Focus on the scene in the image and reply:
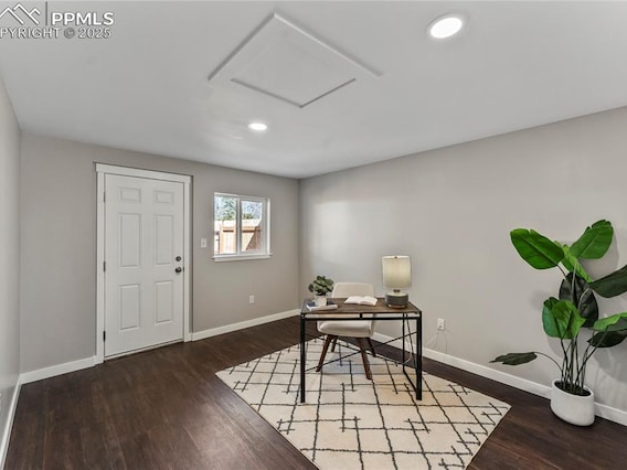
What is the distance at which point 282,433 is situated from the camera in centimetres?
205

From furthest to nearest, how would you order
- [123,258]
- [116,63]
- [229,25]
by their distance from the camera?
[123,258] → [116,63] → [229,25]

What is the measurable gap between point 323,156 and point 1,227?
2791 mm

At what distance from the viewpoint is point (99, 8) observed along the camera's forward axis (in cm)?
130

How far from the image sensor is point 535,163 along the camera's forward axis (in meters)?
2.47

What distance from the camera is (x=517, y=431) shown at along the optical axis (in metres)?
1.98

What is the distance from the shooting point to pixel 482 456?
1.78 m

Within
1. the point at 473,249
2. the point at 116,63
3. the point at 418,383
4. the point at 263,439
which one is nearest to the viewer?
the point at 116,63

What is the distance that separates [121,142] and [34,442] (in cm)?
261

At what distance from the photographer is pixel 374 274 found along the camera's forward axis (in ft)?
12.8

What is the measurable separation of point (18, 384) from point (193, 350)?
1.45 metres

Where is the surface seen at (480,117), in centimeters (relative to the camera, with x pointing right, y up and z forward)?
(137, 96, 233)

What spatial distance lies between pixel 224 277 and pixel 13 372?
7.11ft

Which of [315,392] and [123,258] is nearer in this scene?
[315,392]

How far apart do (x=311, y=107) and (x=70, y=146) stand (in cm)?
263

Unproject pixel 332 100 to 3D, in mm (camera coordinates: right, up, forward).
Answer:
(145, 964, 2106)

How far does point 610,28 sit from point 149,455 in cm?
342

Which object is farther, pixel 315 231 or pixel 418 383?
pixel 315 231

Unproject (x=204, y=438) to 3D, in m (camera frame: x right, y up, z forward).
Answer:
(-0.73, -1.38, 2.04)

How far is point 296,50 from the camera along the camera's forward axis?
1.51m

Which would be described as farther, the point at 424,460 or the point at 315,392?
the point at 315,392

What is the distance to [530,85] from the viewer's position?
181 cm

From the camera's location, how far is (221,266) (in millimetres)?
4227
